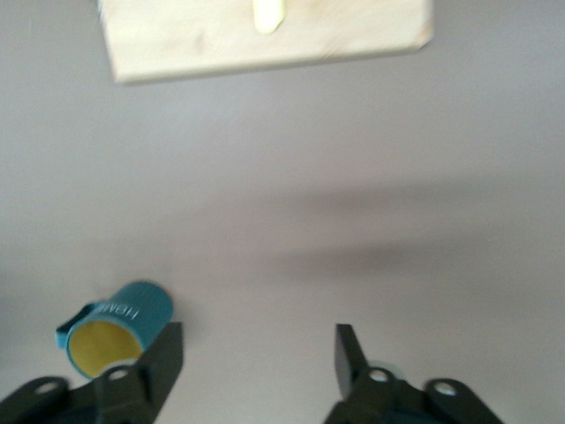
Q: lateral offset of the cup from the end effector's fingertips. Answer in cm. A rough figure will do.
Left: 17 cm
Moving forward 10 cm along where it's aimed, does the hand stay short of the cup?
Yes
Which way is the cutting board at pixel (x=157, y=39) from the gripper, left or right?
Left
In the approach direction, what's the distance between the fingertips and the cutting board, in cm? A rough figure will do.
Approximately 23 cm
